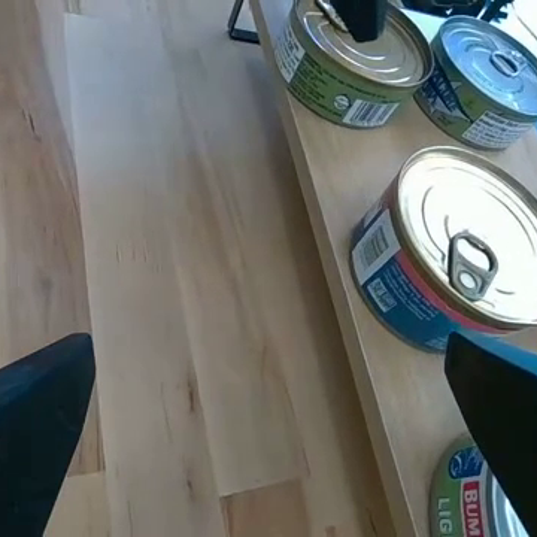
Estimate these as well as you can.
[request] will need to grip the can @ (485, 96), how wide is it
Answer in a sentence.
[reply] The real width of the can @ (485, 96) is roughly 7.1 cm.
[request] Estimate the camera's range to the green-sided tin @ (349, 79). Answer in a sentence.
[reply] The z-distance from the camera to the green-sided tin @ (349, 79) is 24.7 cm.
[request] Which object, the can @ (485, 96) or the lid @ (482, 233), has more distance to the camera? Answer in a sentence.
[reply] When the can @ (485, 96) and the lid @ (482, 233) are compared by camera distance, the farther is the can.
